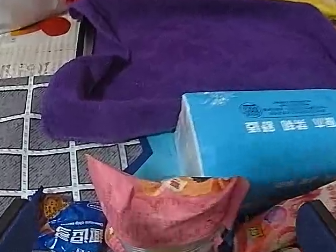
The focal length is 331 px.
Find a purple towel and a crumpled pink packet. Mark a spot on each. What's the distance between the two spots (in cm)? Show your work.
Purple towel: pixel (216, 49), depth: about 39.0 cm
Crumpled pink packet: pixel (168, 210), depth: about 17.6 cm
Offset in the image plane: about 14.1 cm
Depth offset = 39.0 - 17.6 = 21.4 cm
Distance = sqrt(offset in the image plane^2 + depth offset^2) = sqrt(14.1^2 + 21.4^2) = 25.6 cm
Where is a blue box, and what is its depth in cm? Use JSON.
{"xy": [270, 138], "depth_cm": 22.4}
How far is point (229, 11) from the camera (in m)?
0.433
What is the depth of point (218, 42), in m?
0.400
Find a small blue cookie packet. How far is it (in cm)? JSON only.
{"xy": [74, 235], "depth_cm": 20.7}
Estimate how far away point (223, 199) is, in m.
0.176
